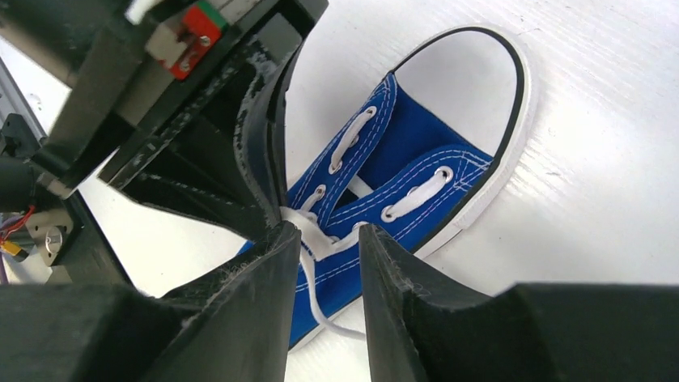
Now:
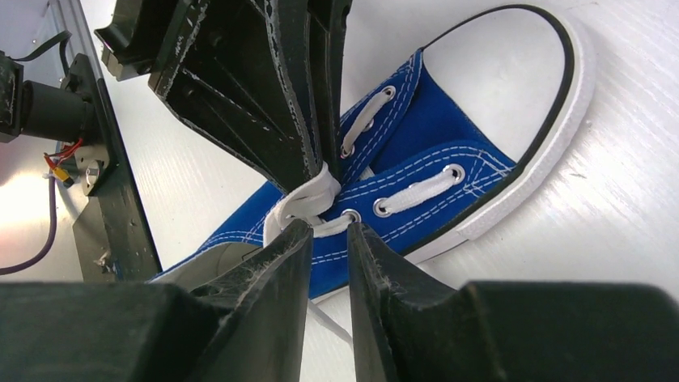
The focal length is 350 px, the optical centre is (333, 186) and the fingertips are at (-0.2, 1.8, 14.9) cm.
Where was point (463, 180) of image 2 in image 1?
[452, 179]
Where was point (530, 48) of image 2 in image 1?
[487, 63]
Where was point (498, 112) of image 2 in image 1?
[471, 118]
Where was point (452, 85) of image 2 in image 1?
[428, 99]
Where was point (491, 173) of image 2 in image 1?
[475, 169]
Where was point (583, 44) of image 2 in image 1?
[526, 54]
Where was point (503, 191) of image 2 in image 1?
[487, 182]
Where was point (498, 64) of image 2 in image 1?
[463, 78]
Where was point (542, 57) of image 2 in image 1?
[498, 68]
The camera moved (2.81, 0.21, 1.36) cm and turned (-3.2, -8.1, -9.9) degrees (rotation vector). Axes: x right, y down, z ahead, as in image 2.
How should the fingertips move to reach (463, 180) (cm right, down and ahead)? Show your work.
Same point in image 1: (452, 179)
Lens distortion: small
Without the rotation = (452, 179) rotated by (3.2, 8.1, 9.9) degrees = (511, 185)
Disparity in x = 511 - 463 = 48 px
Pixels from centre = 511 - 333 = 178 px
Depth = (focal length * move right - pixels from centre * move ahead) / disparity = (350 * 2.81 - 178 * 1.36) / 48 = (983.5 - 242.08) / 48 = 741.42 / 48 = 15.4 cm
Right of the camera = (x - centre x) * depth / focal length = (463 - 333) * 15.4 / 350 = 5.7 cm
Down from the camera = (y - centre y) * depth / focal length = (180 - 186) * 15.4 / 350 = -0.3 cm
Offset = (right, down, depth) - fingertips = (5.7, -0.3, 15.4) - (-0.2, 1.8, 14.9) = (5.9, -2.1, 0.5) cm
Between the fingers? no
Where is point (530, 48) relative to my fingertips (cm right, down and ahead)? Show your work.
Same point in image 1: (487, 63)
Lens distortion: small
Without the rotation = (487, 63) rotated by (3.2, 8.1, 9.9) degrees = (578, 65)
Disparity in x = 578 - 530 = 48 px
Pixels from centre = 578 - 333 = 245 px
Depth = (focal length * move right - pixels from centre * move ahead) / disparity = (350 * 2.81 - 245 * 1.36) / 48 = (983.5 - 333.2) / 48 = 650.3 / 48 = 13.5 cm
Right of the camera = (x - centre x) * depth / focal length = (530 - 333) * 13.5 / 350 = 7.6 cm
Down from the camera = (y - centre y) * depth / focal length = (48 - 186) * 13.5 / 350 = -5.3 cm
Offset = (right, down, depth) - fingertips = (7.6, -5.3, 13.5) - (-0.2, 1.8, 14.9) = (7.8, -7.1, -1.4) cm
Between the fingers? no
